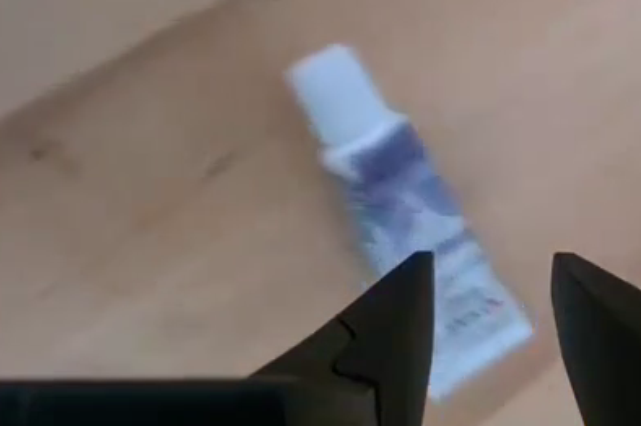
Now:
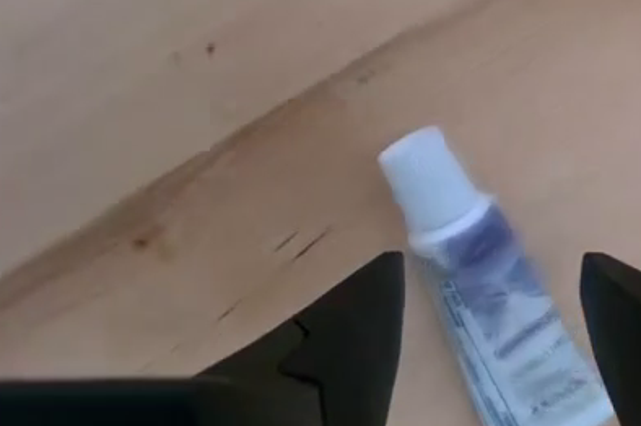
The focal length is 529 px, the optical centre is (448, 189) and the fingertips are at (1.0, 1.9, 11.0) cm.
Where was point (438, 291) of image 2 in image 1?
[347, 207]
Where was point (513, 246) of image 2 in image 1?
[423, 165]
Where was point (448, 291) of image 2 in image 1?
[357, 207]
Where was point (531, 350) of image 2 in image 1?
[445, 269]
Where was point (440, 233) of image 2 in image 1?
[346, 148]
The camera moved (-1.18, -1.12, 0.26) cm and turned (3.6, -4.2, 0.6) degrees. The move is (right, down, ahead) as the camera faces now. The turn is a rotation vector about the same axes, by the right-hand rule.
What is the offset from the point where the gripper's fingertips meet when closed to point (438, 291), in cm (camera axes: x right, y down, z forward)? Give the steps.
Match in image 1: (347, 207)
Lens distortion: small
With the camera's turn undone = (347, 207) rotated by (-3.6, 4.2, -0.6) degrees = (387, 241)
Parallax in x = 387 - 438 = -51 px
Pixels from centre = 387 - 448 = -61 px
Depth = (focal length * move right - pixels from centre * move ahead) / parallax = (529 * (-1.18) - (-61) * 0.26) / (-51) = (-624.22 - (-15.86)) / (-51) = -608.36 / (-51) = 11.9 cm
Right of the camera = (x - centre x) * depth / focal length = (438 - 448) * 11.9 / 529 = -0.2 cm
Down from the camera = (y - centre y) * depth / focal length = (291 - 189) * 11.9 / 529 = 2.3 cm
Offset = (right, down, depth) - fingertips = (-0.2, 2.3, 11.9) - (1.0, 1.9, 11.0) = (-1.2, 0.4, 0.9) cm
Between the fingers? maybe
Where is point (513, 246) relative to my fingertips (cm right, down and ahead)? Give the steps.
Match in image 1: (423, 165)
Lens distortion: small
With the camera's turn undone = (423, 165) rotated by (-3.6, 4.2, -0.6) degrees = (462, 198)
Parallax in x = 462 - 513 = -51 px
Pixels from centre = 462 - 448 = 14 px
Depth = (focal length * move right - pixels from centre * move ahead) / parallax = (529 * (-1.18) - 14 * 0.26) / (-51) = (-624.22 - 3.64) / (-51) = -627.86 / (-51) = 12.3 cm
Right of the camera = (x - centre x) * depth / focal length = (513 - 448) * 12.3 / 529 = 1.5 cm
Down from the camera = (y - centre y) * depth / focal length = (246 - 189) * 12.3 / 529 = 1.3 cm
Offset = (right, down, depth) - fingertips = (1.5, 1.3, 12.3) - (1.0, 1.9, 11.0) = (0.5, -0.6, 1.3) cm
Between the fingers? maybe
